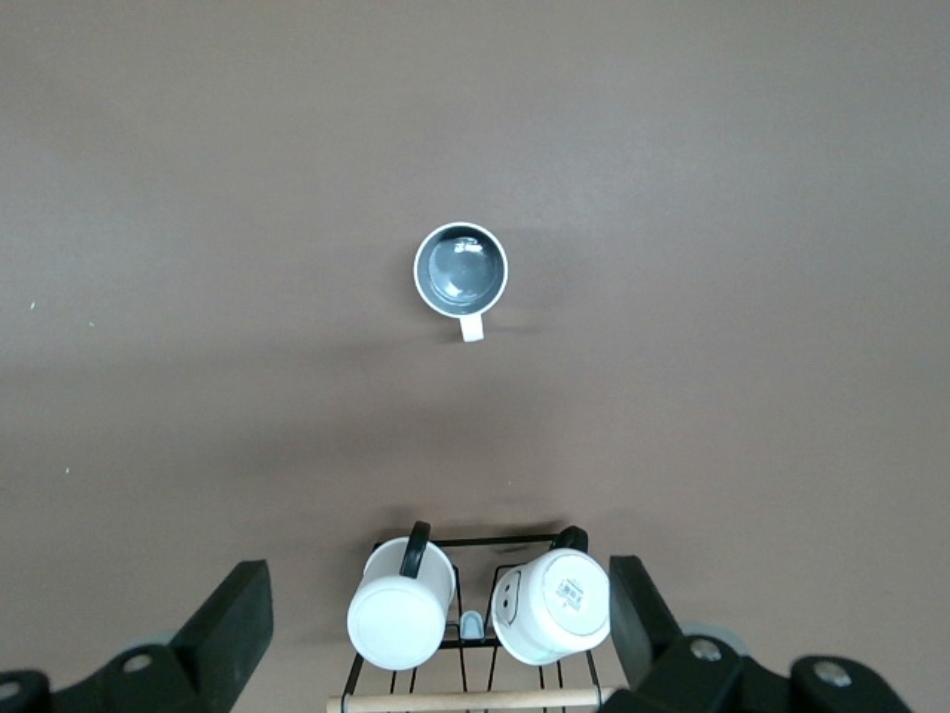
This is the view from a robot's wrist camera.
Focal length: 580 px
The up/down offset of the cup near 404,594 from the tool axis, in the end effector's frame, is 18 cm down.
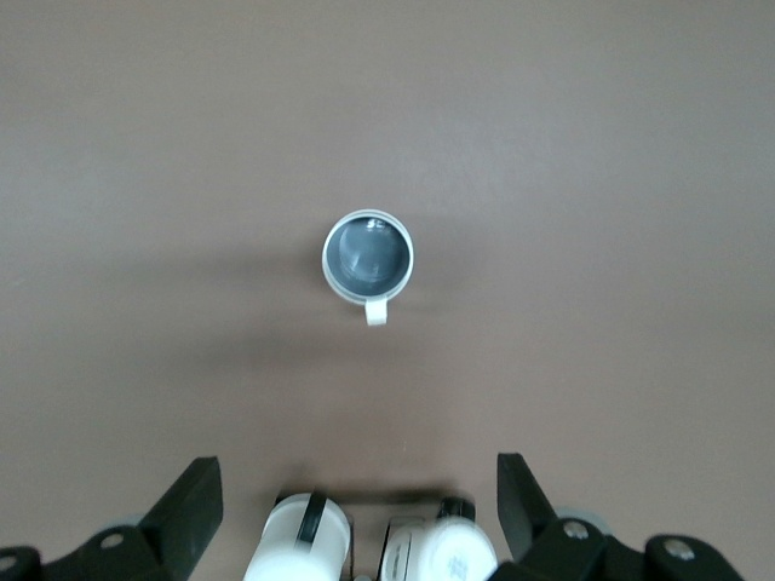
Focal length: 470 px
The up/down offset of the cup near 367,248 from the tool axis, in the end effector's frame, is 7 cm up.
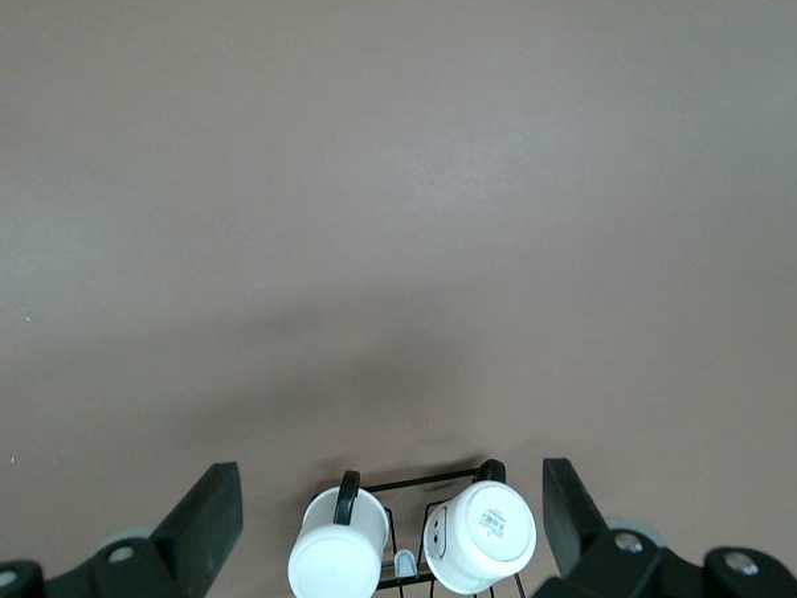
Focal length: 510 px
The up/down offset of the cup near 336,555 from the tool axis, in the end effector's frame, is 23 cm down.
